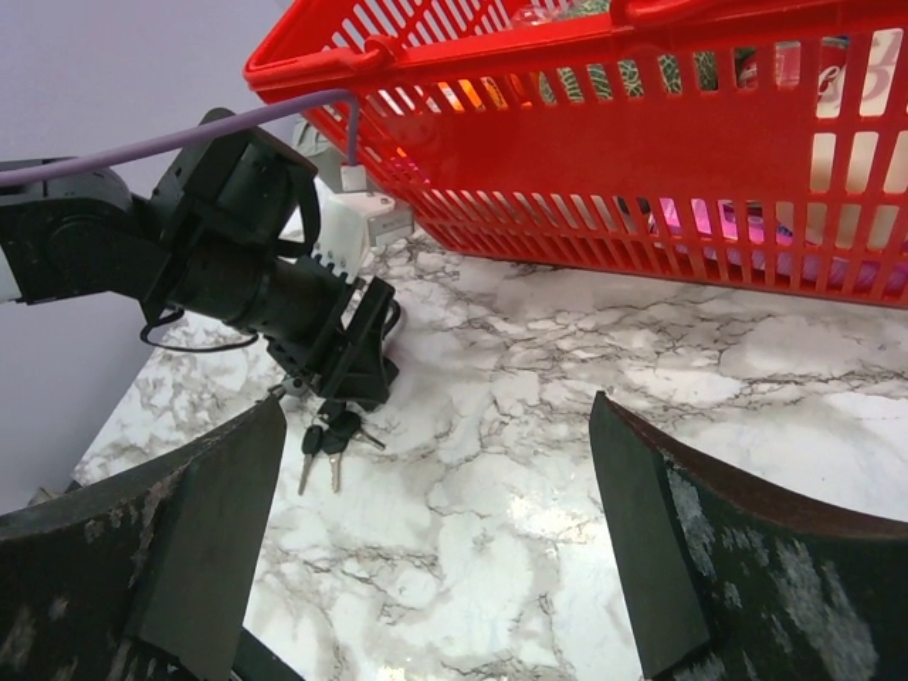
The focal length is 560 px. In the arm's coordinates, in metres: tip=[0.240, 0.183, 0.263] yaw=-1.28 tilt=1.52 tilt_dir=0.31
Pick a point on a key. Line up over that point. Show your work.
Key: pixel (348, 424)
Where the gripper would land: (641, 599)
Gap right in the image ~ -0.223 m
Gap up in the image ~ 0.167 m
Image right, in the arm's axes = (cos(yaw), sin(yaw)) = (cos(-1.28), sin(-1.28)) = (0.287, -0.958)
Image up, in the arm's axes = (-sin(yaw), cos(yaw)) = (0.958, 0.287)
Move = gap right * image right + gap up * image up = -0.223 * (0.287, -0.958) + 0.167 * (0.958, 0.287) = (0.096, 0.262) m
Target = tip + move = (0.240, 0.183) + (0.096, 0.262) = (0.336, 0.445) m
Length of the move = sqrt(0.096**2 + 0.262**2) = 0.279 m
Lined up to begin with (within 0.02 m)? 0.279 >= 0.02, so no
